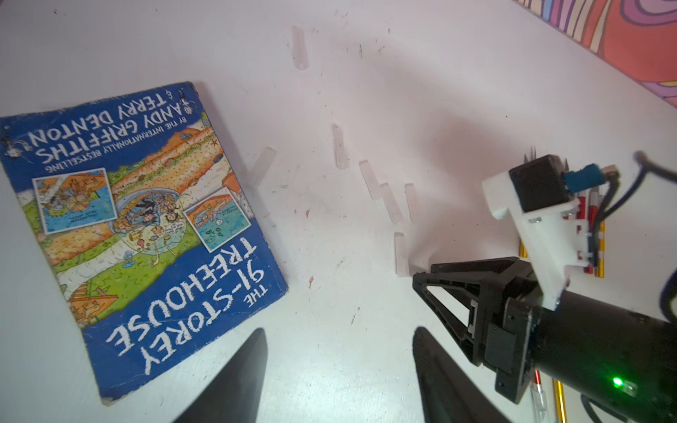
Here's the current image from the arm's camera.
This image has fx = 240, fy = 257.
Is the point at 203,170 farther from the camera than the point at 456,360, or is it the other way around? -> The point at 456,360.
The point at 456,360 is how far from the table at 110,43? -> Approximately 45.6 cm.
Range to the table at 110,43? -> Approximately 21.9 cm.
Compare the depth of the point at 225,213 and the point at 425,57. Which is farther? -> The point at 425,57.
